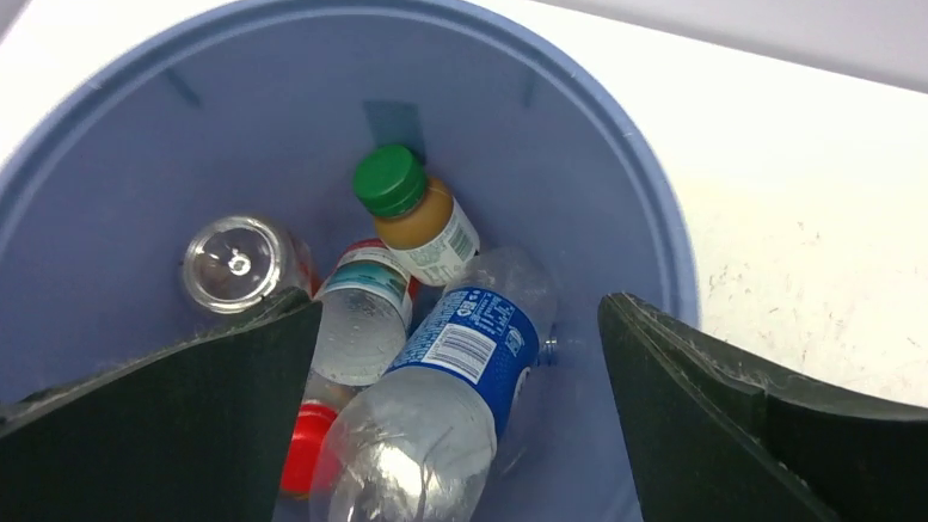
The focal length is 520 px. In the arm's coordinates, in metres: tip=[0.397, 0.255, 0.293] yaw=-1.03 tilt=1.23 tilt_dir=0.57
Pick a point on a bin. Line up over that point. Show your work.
Bin: pixel (229, 121)
Spot straight below the gripper: (471, 343)
Error right in the picture ≈ -0.109 m
Error up in the picture ≈ 0.096 m
Picture right, in the arm's axes = (cos(yaw), sin(yaw)) = (cos(-1.03), sin(-1.03)) = (0.515, -0.857)
Picture up, in the arm's axes = (-sin(yaw), cos(yaw)) = (0.857, 0.515)
Move = error right × picture right + error up × picture up = -0.109 × (0.515, -0.857) + 0.096 × (0.857, 0.515) = (0.026, 0.143) m
Target = tip + move = (0.397, 0.255) + (0.026, 0.143) = (0.423, 0.398) m
Distance to move = √(0.026² + 0.143²) = 0.145 m
Lined up before moving (within 0.02 m)? 0.145 ≥ 0.02, so no
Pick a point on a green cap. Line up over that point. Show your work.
Green cap: pixel (391, 180)
Spot straight below the gripper: (471, 343)
Error right in the picture ≈ -0.045 m
Error up in the picture ≈ 0.091 m
Picture right, in the arm's axes = (cos(yaw), sin(yaw)) = (cos(-1.03), sin(-1.03)) = (0.515, -0.857)
Picture up, in the arm's axes = (-sin(yaw), cos(yaw)) = (0.857, 0.515)
Move = error right × picture right + error up × picture up = -0.045 × (0.515, -0.857) + 0.091 × (0.857, 0.515) = (0.055, 0.085) m
Target = tip + move = (0.397, 0.255) + (0.055, 0.085) = (0.452, 0.340) m
Distance to move = √(0.055² + 0.085²) = 0.101 m
Lined up before moving (within 0.02 m)? 0.101 ≥ 0.02, so no
